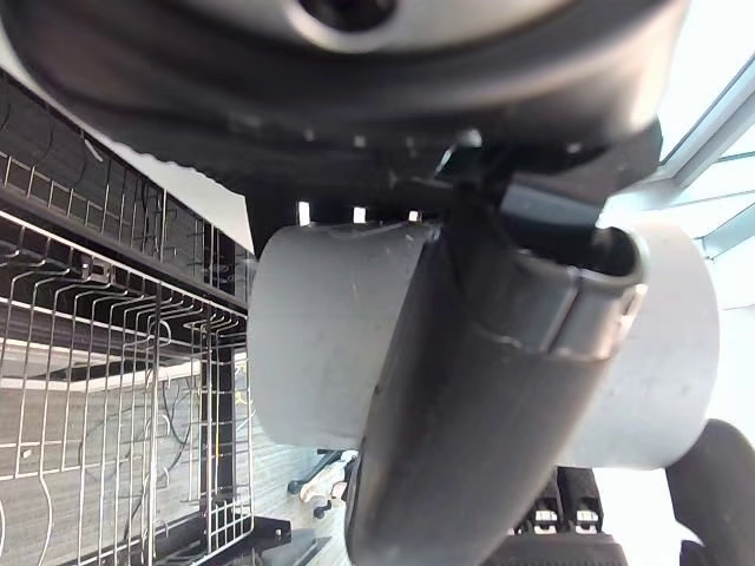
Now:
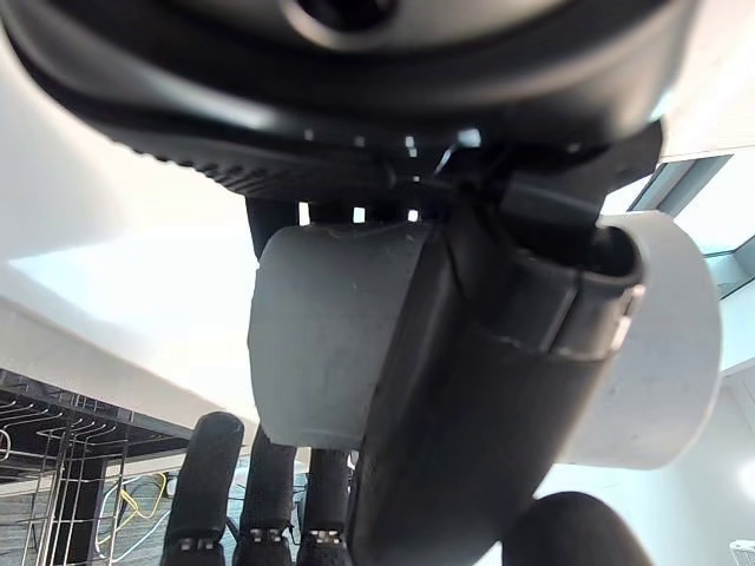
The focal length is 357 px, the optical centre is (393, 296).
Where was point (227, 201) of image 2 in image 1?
hidden
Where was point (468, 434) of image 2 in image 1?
on the gripper
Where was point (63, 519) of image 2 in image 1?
[212, 390]
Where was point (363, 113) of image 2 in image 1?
on the gripper
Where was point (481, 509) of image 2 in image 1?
on the gripper
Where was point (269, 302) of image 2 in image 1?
moved
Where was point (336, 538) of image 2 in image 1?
hidden
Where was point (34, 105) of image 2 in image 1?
hidden
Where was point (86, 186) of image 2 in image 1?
hidden
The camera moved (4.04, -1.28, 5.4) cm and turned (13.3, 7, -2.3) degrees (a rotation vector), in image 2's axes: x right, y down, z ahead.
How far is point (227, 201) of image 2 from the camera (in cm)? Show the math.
Same point in image 1: hidden, so can't triangulate
Depth ~ 19.0 cm
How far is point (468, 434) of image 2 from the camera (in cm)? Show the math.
Same point in image 1: it moves with the camera, so can't triangulate
Depth ~ 5.5 cm
